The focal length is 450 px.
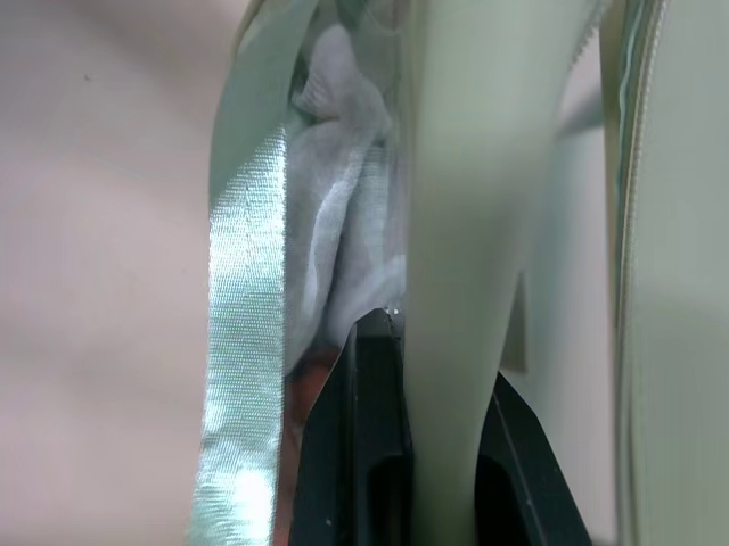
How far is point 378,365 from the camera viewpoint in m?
0.07

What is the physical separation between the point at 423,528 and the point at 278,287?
0.05m

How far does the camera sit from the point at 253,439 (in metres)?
0.09

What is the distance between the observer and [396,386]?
66 millimetres

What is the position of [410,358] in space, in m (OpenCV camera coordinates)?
(0.008, 0.013, 0.068)

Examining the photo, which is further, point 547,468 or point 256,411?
point 256,411

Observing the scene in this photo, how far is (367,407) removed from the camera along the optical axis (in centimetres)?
6.2

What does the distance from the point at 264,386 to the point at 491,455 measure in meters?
0.05

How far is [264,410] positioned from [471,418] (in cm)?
4.6

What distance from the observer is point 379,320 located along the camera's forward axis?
0.264 feet

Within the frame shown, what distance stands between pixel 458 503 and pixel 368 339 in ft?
0.09

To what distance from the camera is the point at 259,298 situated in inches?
3.66

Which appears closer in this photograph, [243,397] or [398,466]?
[398,466]

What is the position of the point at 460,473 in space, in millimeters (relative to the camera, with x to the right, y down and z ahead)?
(14, 28, 61)

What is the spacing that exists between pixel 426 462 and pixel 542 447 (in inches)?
0.62

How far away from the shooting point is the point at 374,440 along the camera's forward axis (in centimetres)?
5.8

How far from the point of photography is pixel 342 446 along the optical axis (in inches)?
2.38

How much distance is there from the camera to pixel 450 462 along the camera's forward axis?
6.1cm

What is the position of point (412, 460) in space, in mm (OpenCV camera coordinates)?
(7, 25, 60)

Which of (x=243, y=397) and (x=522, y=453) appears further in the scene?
(x=243, y=397)
